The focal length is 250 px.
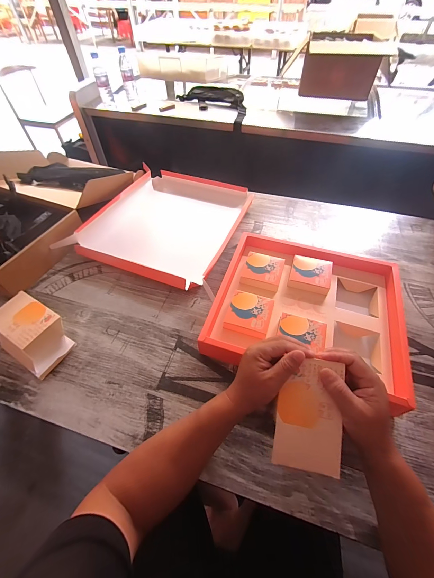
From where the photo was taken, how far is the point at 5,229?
660mm

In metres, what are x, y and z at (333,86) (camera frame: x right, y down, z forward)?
(0.515, -0.893, 1.109)

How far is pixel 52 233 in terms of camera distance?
636mm

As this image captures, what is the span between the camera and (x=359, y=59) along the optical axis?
1.024 m

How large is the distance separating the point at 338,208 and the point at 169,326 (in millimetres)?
648

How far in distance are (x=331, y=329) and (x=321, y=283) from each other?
0.102 metres

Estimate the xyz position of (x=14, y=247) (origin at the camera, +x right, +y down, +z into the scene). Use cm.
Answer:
(-51.6, -10.6, 64.1)

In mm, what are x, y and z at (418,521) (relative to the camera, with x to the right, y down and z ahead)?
(228, 263, 284)

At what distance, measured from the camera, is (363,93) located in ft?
3.573

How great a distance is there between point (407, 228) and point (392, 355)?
0.468 meters

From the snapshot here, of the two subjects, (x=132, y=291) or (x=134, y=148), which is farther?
(x=134, y=148)

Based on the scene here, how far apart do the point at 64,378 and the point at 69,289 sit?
22.5cm

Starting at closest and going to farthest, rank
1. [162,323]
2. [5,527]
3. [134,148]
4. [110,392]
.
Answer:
[110,392] → [162,323] → [5,527] → [134,148]

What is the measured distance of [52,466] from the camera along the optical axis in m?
0.972

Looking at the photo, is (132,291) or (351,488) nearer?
(351,488)

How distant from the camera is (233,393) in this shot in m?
0.359

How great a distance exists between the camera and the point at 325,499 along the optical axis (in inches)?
14.47

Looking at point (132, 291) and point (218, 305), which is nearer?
point (218, 305)

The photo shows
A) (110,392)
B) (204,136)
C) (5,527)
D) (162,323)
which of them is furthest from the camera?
(204,136)

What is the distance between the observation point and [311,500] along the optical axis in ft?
1.204

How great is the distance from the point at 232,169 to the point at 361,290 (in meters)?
1.573

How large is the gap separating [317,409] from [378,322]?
27.8 centimetres

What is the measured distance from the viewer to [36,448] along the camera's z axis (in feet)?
3.373
